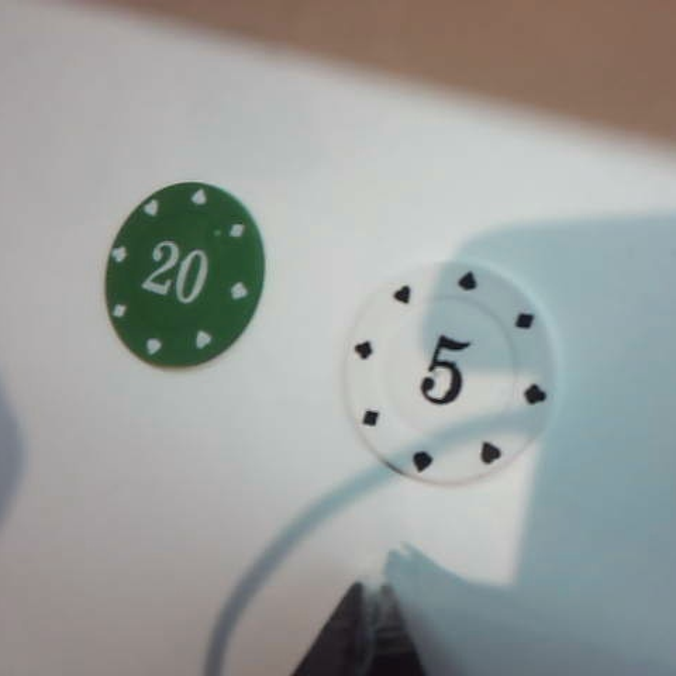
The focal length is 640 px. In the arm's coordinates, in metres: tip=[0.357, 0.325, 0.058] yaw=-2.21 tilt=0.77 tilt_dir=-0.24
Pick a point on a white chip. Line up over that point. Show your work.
White chip: pixel (452, 393)
Spot straight below the gripper: (414, 563)
Offset right in the picture ≈ 0.007 m
Offset up in the picture ≈ 0.030 m
Picture right, in the arm's axes = (cos(yaw), sin(yaw)) = (cos(-2.21), sin(-2.21)) = (-0.597, -0.803)
Picture up, in the arm's axes = (-sin(yaw), cos(yaw)) = (0.803, -0.597)
Move = offset right · picture right + offset up · picture up = 0.007 · (-0.597, -0.803) + 0.030 · (0.803, -0.597) = (0.020, -0.024) m
Goal = tip + move = (0.357, 0.325) + (0.020, -0.024) = (0.377, 0.301) m
Distance to move = √(0.020² + (-0.024)²) = 0.031 m
Lined up before the move (within 0.02 m)? 0.031 ≥ 0.02, so no
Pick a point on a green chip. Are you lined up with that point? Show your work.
Green chip: pixel (186, 254)
Spot straight below the gripper: (414, 563)
Offset right in the picture ≈ -0.051 m
Offset up in the picture ≈ 0.058 m
Picture right, in the arm's axes = (cos(yaw), sin(yaw)) = (cos(-2.21), sin(-2.21)) = (-0.597, -0.803)
Picture up, in the arm's axes = (-sin(yaw), cos(yaw)) = (0.803, -0.597)
Move = offset right · picture right + offset up · picture up = -0.051 · (-0.597, -0.803) + 0.058 · (0.803, -0.597) = (0.077, 0.006) m
Goal = tip + move = (0.357, 0.325) + (0.077, 0.006) = (0.434, 0.331) m
Distance to move = √(0.077² + 0.006²) = 0.077 m
Lined up (within 0.02 m)? 0.077 ≥ 0.02, so no
